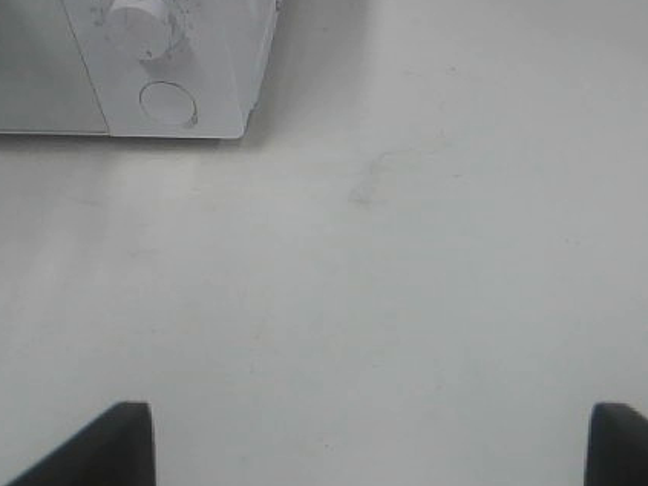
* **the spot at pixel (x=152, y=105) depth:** 514 mm
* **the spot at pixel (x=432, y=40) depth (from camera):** 622 mm
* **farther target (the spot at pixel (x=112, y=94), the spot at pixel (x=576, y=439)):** The spot at pixel (x=112, y=94)
